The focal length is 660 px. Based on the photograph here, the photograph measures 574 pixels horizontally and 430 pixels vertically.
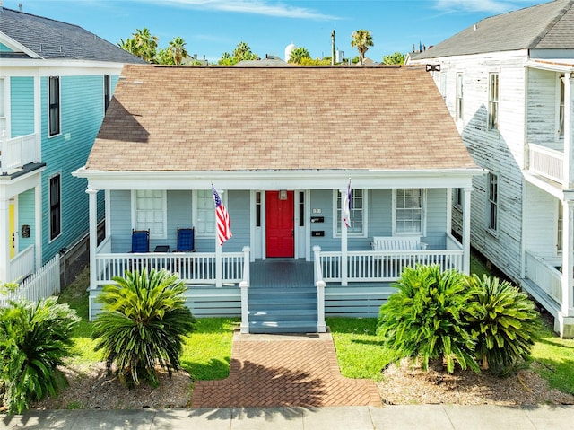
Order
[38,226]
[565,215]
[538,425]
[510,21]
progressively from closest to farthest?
[538,425]
[565,215]
[38,226]
[510,21]

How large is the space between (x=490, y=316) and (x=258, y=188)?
22.0 ft

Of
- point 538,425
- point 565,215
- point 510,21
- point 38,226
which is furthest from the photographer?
point 510,21

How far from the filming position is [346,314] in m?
16.5

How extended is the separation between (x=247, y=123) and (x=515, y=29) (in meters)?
9.12

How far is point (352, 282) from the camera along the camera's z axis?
1680 centimetres

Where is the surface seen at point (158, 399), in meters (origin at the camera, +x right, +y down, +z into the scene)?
(-2.36, 3.39, 12.12)

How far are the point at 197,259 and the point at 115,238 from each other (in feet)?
9.11

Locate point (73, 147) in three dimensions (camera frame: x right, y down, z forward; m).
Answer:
(-6.99, -2.21, 21.67)

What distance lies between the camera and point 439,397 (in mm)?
12148

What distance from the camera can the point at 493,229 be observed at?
2034cm

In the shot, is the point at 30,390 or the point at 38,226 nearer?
the point at 30,390

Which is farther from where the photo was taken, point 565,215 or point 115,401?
point 565,215

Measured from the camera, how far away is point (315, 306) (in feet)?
52.8

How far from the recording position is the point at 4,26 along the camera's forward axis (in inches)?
709

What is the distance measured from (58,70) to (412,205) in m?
10.9

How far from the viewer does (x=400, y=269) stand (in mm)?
16359

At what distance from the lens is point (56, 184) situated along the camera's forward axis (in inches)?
790

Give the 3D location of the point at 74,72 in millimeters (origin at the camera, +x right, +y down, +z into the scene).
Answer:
(-6713, -4513, 20906)

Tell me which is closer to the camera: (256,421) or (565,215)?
(256,421)

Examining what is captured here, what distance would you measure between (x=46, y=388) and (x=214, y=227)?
305 inches

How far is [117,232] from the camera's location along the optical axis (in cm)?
1836

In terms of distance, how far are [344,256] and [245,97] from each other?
5.95m
